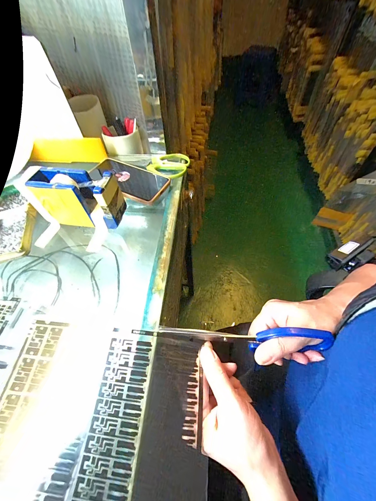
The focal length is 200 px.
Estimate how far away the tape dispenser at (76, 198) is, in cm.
31.6
